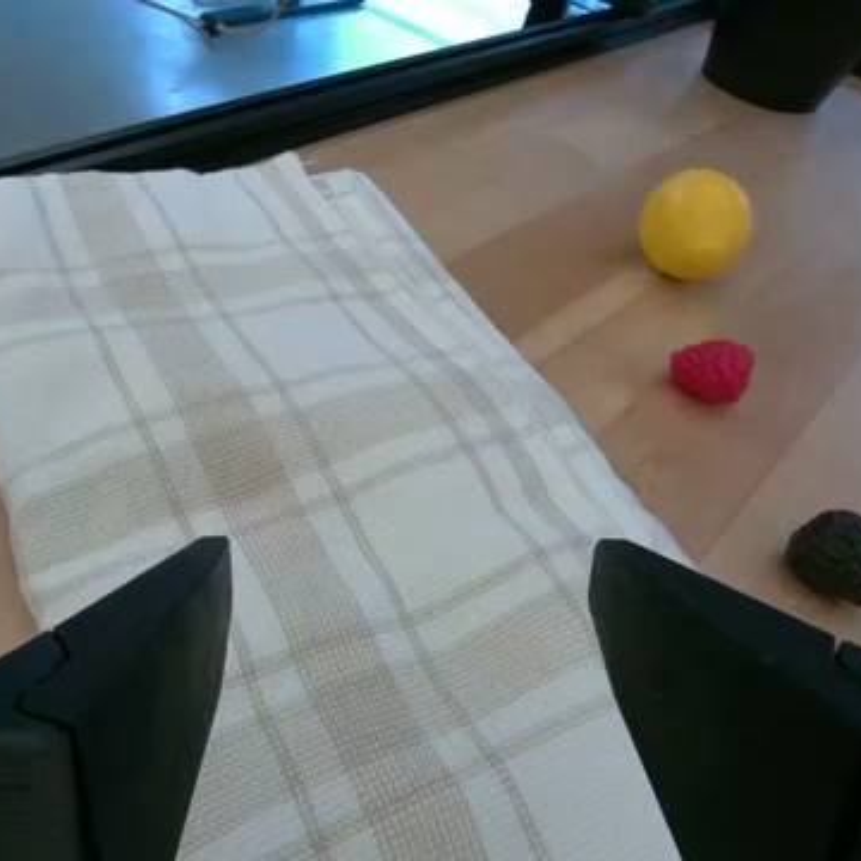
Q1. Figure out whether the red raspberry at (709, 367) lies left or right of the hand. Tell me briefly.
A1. Relative to my fingers, the red raspberry at (709, 367) is on my right.

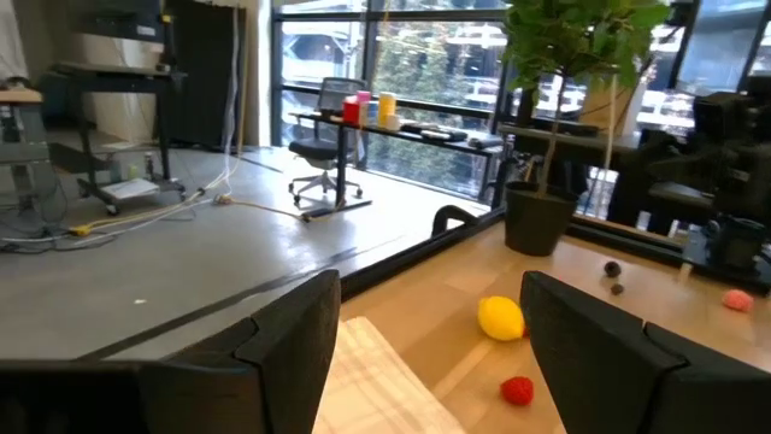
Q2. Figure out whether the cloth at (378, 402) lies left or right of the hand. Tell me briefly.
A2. Relative to my fingers, the cloth at (378, 402) is on my left.

